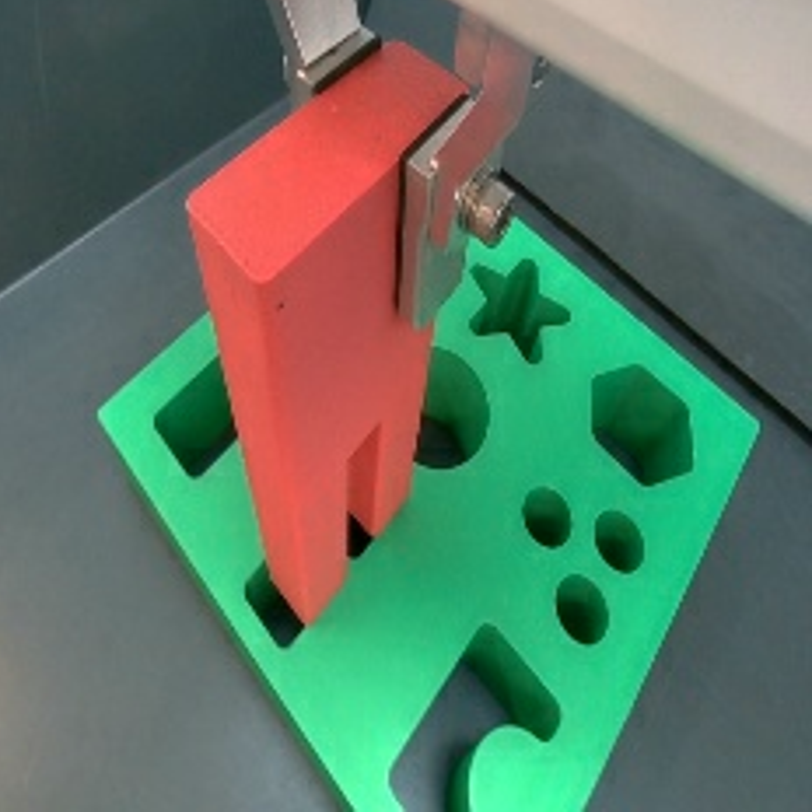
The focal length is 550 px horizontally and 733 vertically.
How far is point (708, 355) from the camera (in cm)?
34.7
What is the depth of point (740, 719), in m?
0.252
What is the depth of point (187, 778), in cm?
23.3
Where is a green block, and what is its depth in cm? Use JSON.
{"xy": [582, 470], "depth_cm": 25.1}
